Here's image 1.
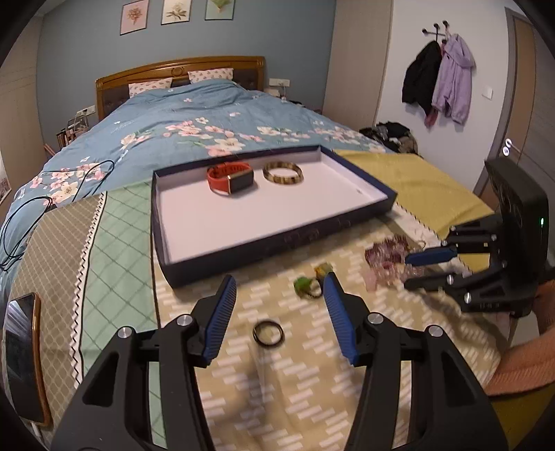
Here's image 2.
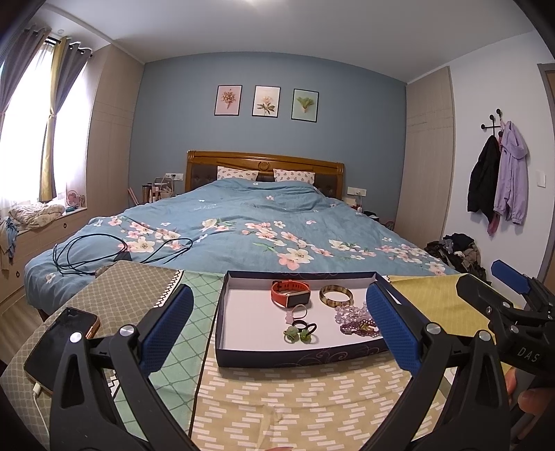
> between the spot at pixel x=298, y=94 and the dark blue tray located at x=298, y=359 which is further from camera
The more distant is the spot at pixel x=298, y=94.
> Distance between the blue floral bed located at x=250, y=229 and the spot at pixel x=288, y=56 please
Straight line: 244.3 centimeters.
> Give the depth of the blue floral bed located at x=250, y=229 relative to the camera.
The depth is 81.4 centimeters.
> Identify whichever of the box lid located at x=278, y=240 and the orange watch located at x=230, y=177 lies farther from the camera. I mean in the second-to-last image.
Farther: the orange watch
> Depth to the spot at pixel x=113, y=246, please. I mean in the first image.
It's about 18.6 centimeters away.
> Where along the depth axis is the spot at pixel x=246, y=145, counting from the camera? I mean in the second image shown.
Estimated at 231.5 centimeters.
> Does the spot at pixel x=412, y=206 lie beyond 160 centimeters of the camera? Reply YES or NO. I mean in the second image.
YES
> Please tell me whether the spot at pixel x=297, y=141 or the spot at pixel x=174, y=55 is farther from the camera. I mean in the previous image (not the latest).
The spot at pixel x=174, y=55, it's more distant.
